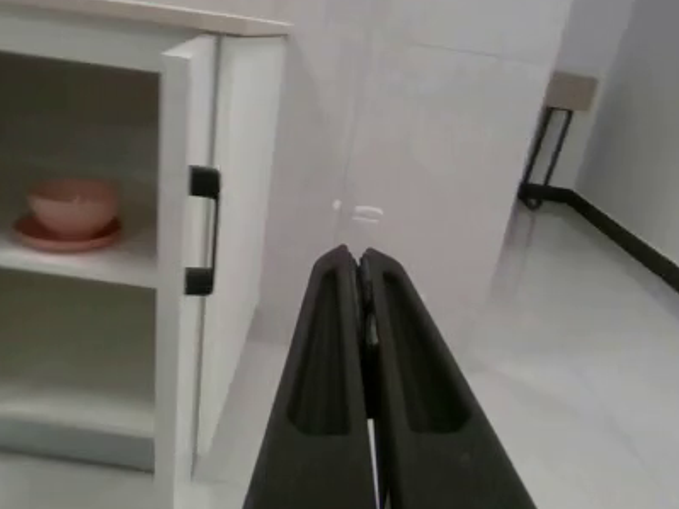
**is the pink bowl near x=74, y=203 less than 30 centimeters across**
yes

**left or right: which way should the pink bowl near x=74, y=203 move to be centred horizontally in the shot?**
right

